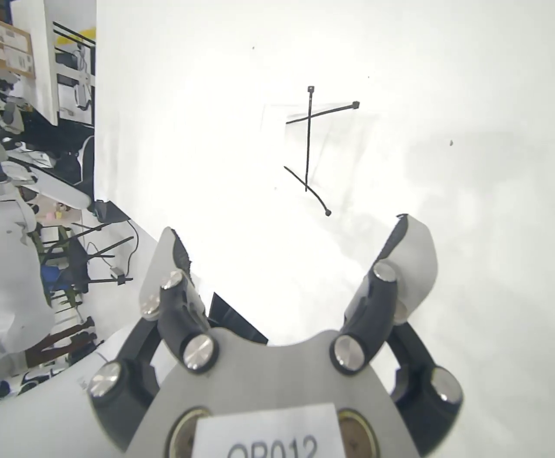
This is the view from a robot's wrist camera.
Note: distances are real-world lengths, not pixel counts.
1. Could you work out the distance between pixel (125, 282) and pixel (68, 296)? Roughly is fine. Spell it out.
two hundred forty-nine centimetres
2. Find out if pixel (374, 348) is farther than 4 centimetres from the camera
yep
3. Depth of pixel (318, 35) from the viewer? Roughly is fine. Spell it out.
twenty centimetres
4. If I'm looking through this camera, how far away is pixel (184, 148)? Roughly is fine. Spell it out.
thirty-four centimetres
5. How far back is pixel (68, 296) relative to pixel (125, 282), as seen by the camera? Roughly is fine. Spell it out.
one hundred nineteen centimetres
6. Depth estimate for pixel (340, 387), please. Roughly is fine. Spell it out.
five centimetres
